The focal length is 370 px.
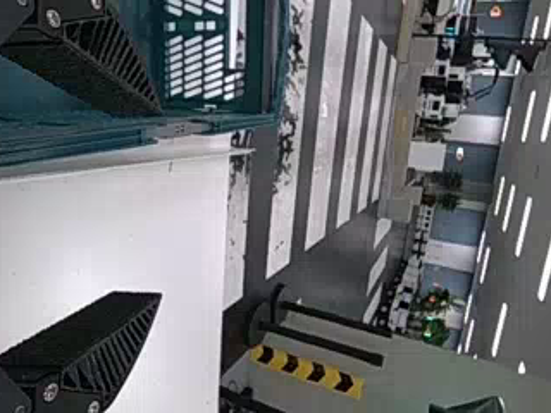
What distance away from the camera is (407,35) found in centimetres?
564.9

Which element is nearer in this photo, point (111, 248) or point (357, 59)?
point (111, 248)

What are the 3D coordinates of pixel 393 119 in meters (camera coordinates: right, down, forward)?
(2.038, -1.504, 6.352)

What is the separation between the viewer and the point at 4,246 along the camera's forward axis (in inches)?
12.91

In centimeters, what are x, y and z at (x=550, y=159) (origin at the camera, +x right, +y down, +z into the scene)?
(483.8, -83.6, 632.0)

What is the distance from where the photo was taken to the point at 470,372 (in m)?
2.56

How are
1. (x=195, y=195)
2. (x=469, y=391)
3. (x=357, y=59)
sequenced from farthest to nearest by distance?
(x=357, y=59), (x=469, y=391), (x=195, y=195)

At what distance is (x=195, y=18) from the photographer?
1.439 ft

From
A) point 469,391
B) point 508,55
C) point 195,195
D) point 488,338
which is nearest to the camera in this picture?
point 195,195

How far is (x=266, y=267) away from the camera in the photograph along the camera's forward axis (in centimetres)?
263.9

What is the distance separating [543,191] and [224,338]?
21.829 ft

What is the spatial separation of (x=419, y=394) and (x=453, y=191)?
12.12m

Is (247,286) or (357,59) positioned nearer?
(247,286)

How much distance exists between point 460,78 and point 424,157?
2199mm

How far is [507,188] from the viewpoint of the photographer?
1009.0 cm

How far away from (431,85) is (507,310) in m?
5.13

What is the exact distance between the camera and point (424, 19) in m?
5.90

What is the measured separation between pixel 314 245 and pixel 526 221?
597.1cm

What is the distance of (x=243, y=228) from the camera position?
2.25m

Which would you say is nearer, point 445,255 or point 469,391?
point 469,391

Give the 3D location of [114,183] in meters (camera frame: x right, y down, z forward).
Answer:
(-0.177, -0.026, 0.419)

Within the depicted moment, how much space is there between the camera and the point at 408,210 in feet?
21.41

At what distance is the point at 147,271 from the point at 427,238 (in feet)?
46.89
